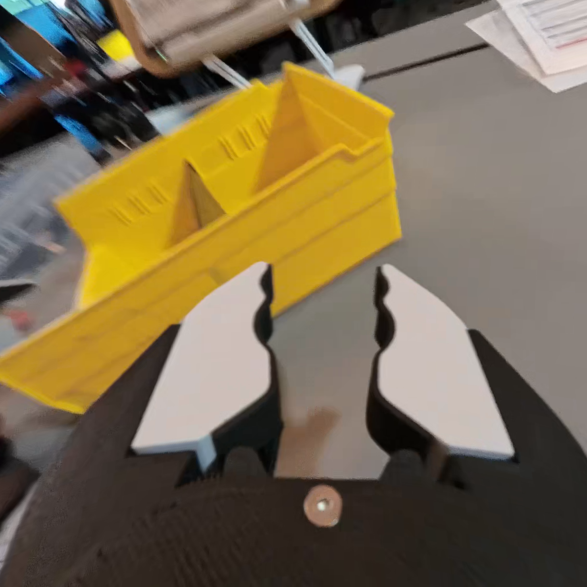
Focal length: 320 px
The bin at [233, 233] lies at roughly 19.6 centimeters from the camera.
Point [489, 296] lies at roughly 19.7 centimeters from the camera.
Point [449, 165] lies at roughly 28.7 centimeters from the camera.
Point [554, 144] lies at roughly 24.6 centimeters from the camera.
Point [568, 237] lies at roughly 19.5 centimeters from the camera.
